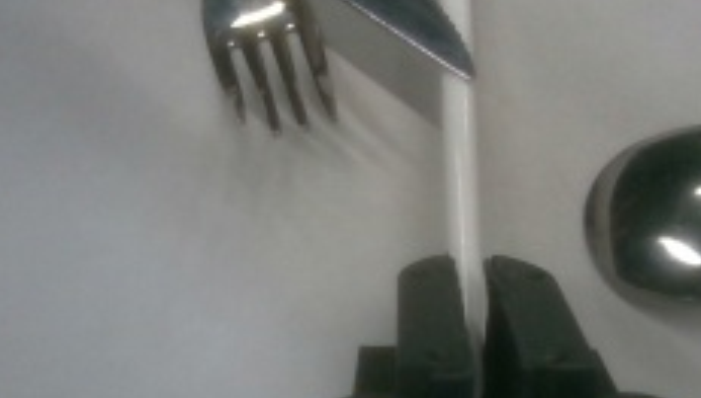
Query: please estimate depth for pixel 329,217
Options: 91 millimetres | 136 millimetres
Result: 136 millimetres
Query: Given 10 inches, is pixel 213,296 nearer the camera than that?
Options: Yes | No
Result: Yes
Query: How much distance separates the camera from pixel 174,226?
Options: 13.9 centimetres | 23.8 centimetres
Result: 13.9 centimetres
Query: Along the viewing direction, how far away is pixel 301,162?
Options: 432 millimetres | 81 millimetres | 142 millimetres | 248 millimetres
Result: 142 millimetres
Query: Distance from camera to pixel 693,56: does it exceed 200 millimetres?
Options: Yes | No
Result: No
